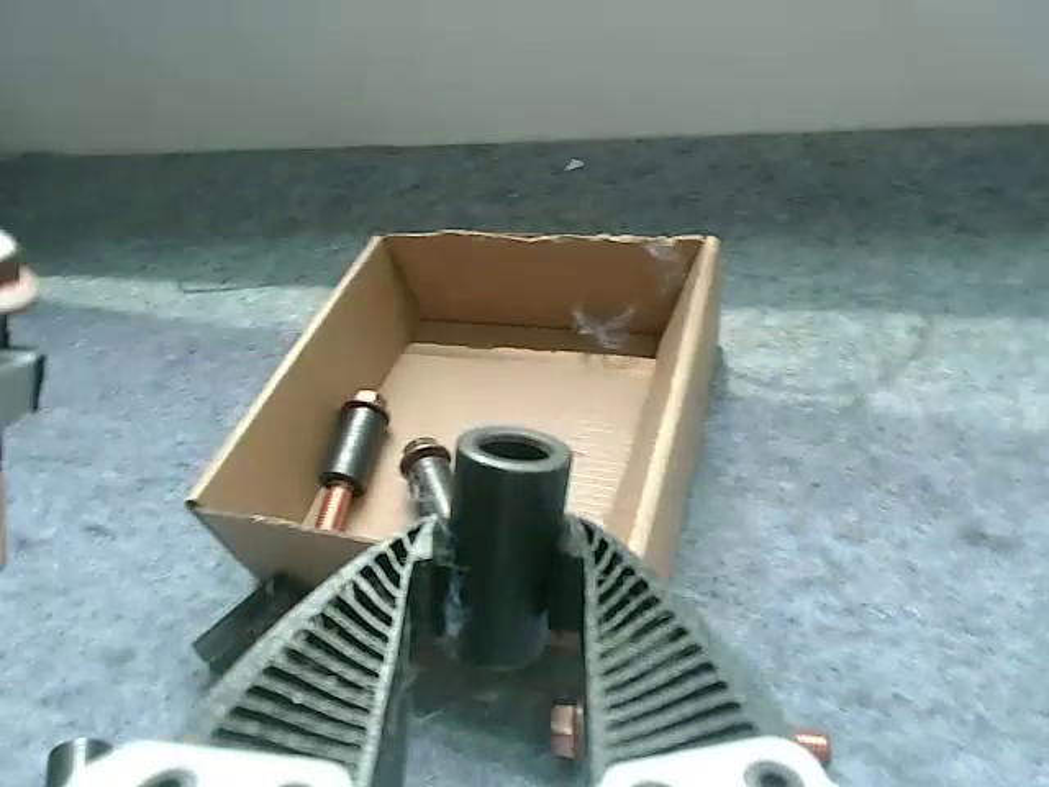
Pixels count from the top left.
I'd like the real length of the sleeve, please. Roughly is fine. 0.04m
How far back from the lens is the sleeve? Roughly is fine. 0.10m
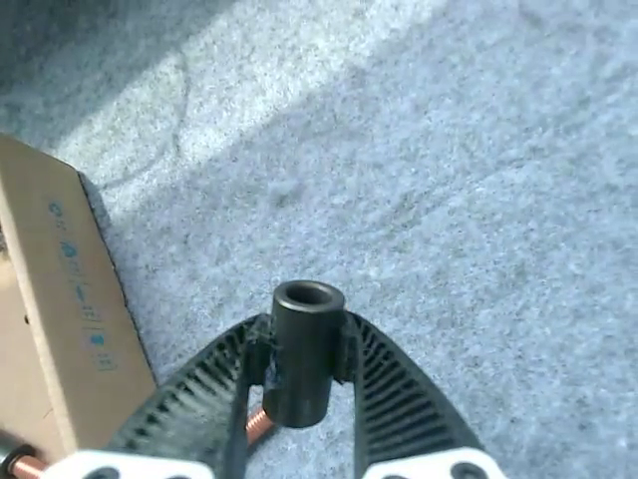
I'd like the real length of the black sleeve, please. Roughly is fine. 0.04m
How far back from the lens is the black sleeve? Roughly is fine. 0.11m
